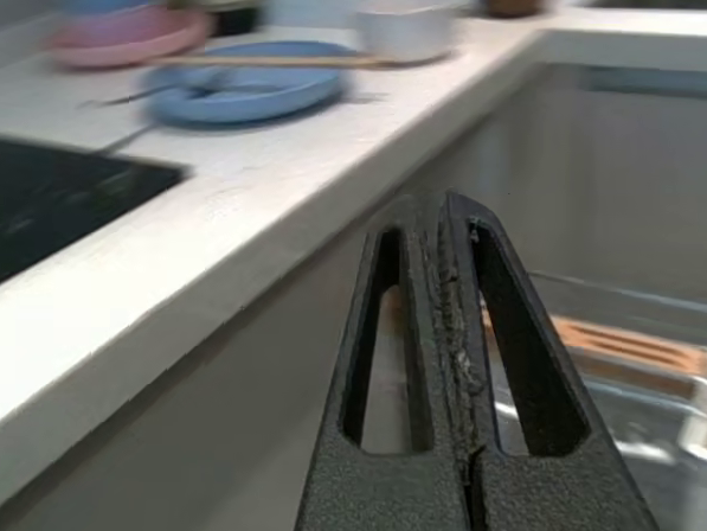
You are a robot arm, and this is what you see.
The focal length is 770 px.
A string stretched from the pull-out dish rack seen at 664,372 to the wooden chopsticks seen at 274,62 would measure 46.7 centimeters.
The camera depth at the small white bowl seen at 407,25 is 72.8 centimeters.
From the lens, the pull-out dish rack seen at 664,372 is about 72.7 centimeters away.
Along the optical axis, pixel 644,189 is offset behind the wooden chopsticks seen at 274,62 by 19.7 centimeters.
The estimated depth of pixel 223,390 from the camera is 50.6 centimeters.
